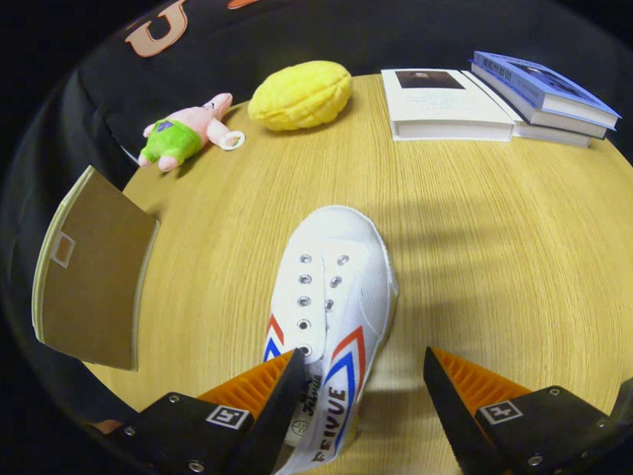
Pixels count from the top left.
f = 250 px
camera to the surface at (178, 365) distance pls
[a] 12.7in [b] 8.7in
b
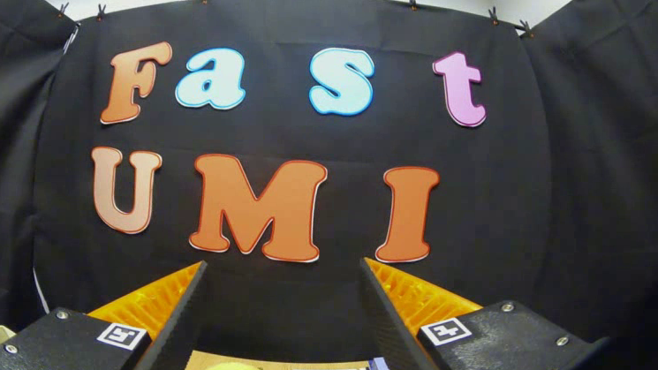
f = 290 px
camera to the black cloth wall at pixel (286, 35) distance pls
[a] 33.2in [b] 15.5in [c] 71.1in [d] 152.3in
a
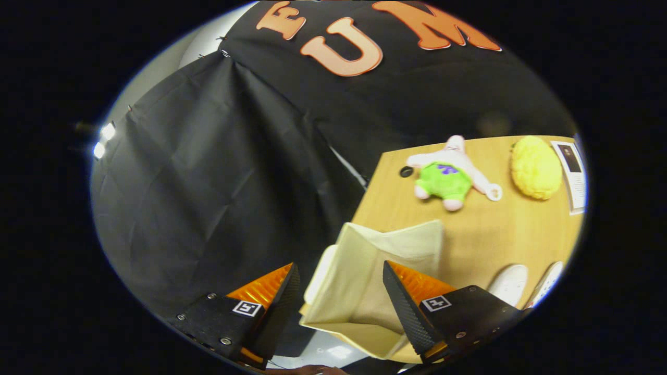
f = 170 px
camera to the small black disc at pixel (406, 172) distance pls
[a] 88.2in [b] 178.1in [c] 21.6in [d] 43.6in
c
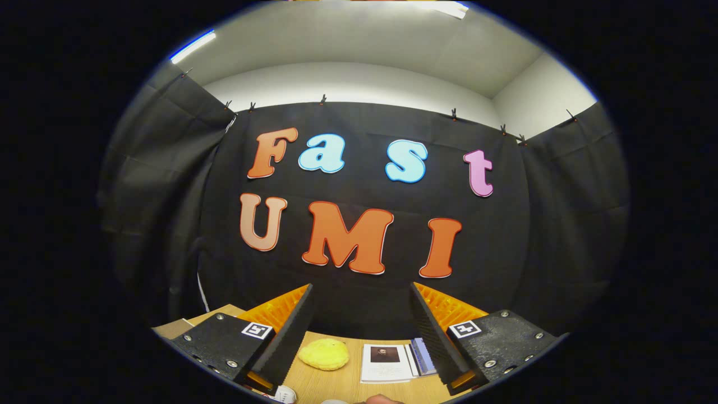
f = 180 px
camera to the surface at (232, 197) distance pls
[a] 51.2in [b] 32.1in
b
